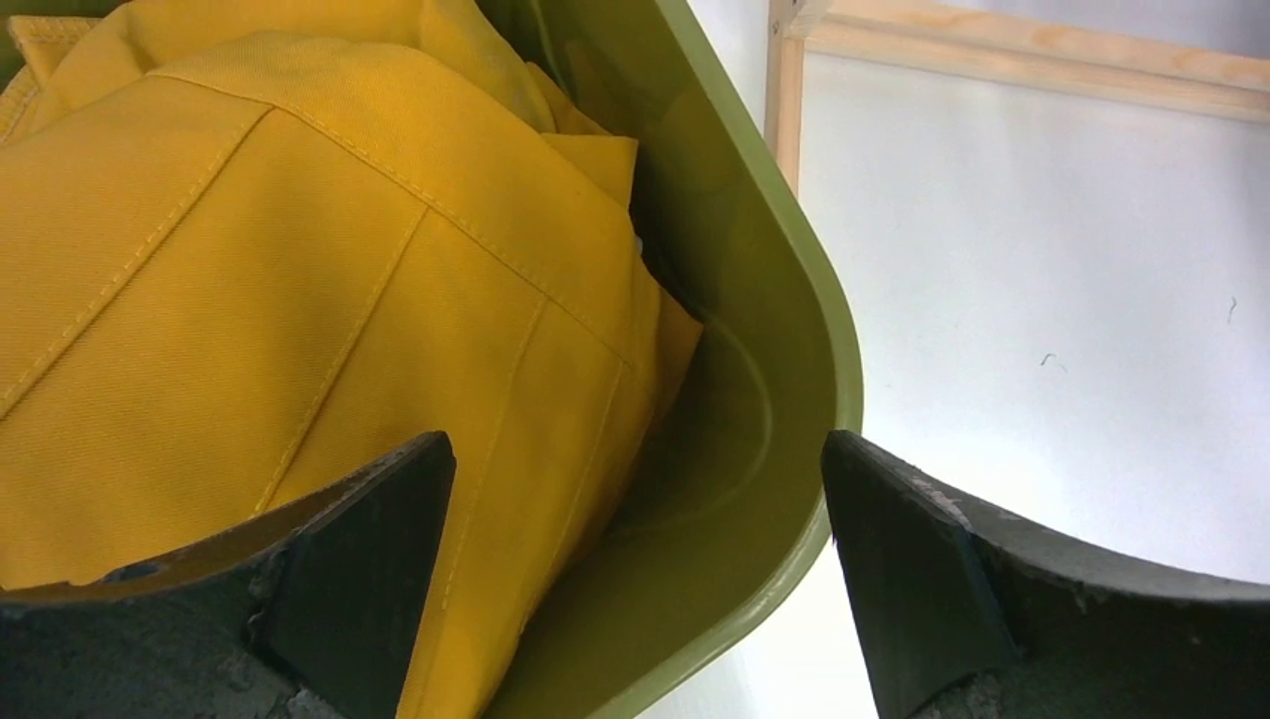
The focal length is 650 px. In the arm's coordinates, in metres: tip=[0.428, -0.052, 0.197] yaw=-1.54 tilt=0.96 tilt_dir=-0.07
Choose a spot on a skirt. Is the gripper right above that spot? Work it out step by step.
Skirt: at (300, 300)
Going straight down, the gripper lands at: (611, 431)
Gap right in the image ~ -0.076 m
Gap up in the image ~ 0.032 m
Image right, in the arm's axes = (cos(yaw), sin(yaw)) = (cos(-1.54), sin(-1.54)) = (0.031, -1.000)
Image up, in the arm's axes = (-sin(yaw), cos(yaw)) = (1.000, 0.031)
Move = gap right * image right + gap up * image up = -0.076 * (0.031, -1.000) + 0.032 * (1.000, 0.031) = (0.030, 0.077) m
Goal = tip + move = (0.428, -0.052) + (0.030, 0.077) = (0.458, 0.025) m
Distance to move = sqrt(0.030**2 + 0.077**2) = 0.083 m
Lined up (within 0.02 m)? 0.083 >= 0.02, so no
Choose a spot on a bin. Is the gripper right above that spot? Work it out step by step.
Bin: at (764, 388)
Going straight down, the gripper lands at: (611, 431)
Gap right in the image ~ 0.052 m
Gap up in the image ~ 0.013 m
Image right, in the arm's axes = (cos(yaw), sin(yaw)) = (cos(-1.54), sin(-1.54)) = (0.031, -1.000)
Image up, in the arm's axes = (-sin(yaw), cos(yaw)) = (1.000, 0.031)
Move = gap right * image right + gap up * image up = 0.052 * (0.031, -1.000) + 0.013 * (1.000, 0.031) = (0.015, -0.052) m
Goal = tip + move = (0.428, -0.052) + (0.015, -0.052) = (0.443, -0.104) m
Distance to move = sqrt(0.015**2 + (-0.052)**2) = 0.054 m
Lined up (within 0.02 m)? 0.054 >= 0.02, so no
